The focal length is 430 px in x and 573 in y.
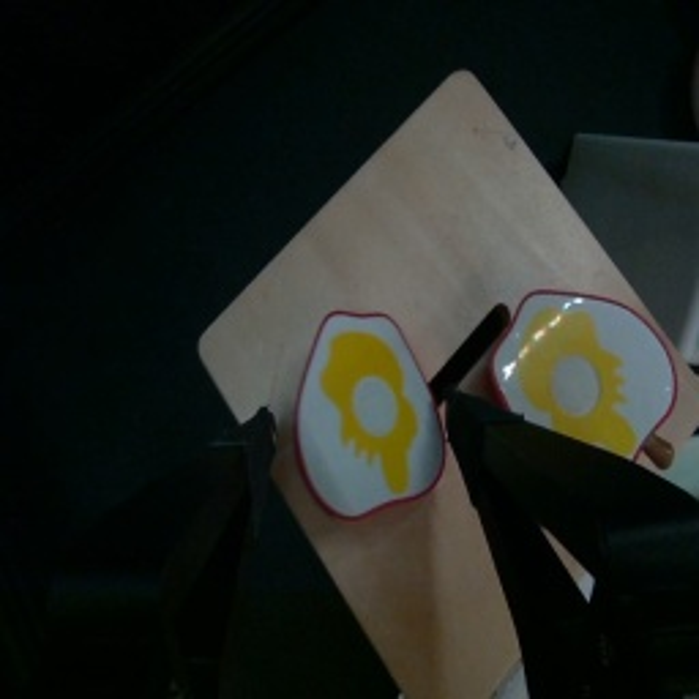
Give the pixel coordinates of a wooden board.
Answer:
(356,260)

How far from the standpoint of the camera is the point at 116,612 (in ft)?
0.23
